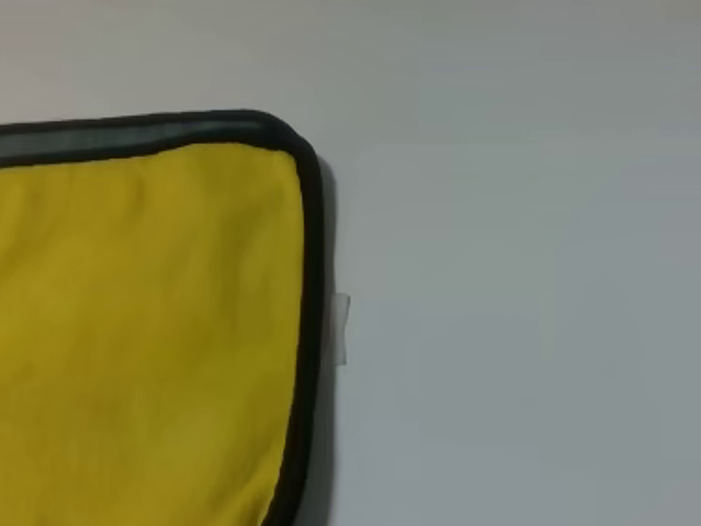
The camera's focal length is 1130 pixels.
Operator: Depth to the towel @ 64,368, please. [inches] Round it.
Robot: 19 in
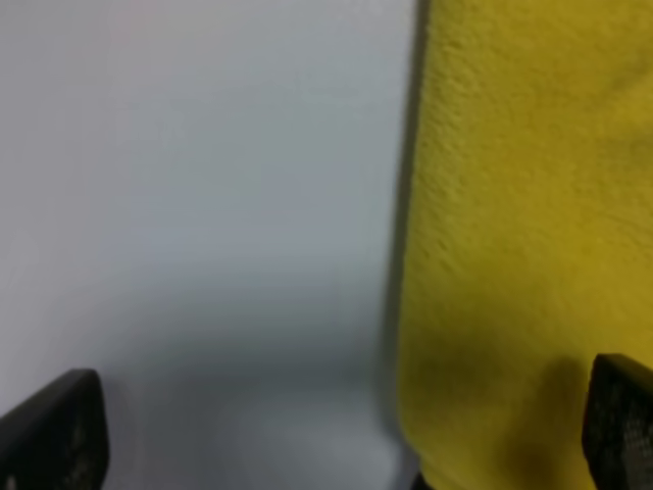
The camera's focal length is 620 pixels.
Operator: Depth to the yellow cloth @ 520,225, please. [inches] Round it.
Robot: 5 in
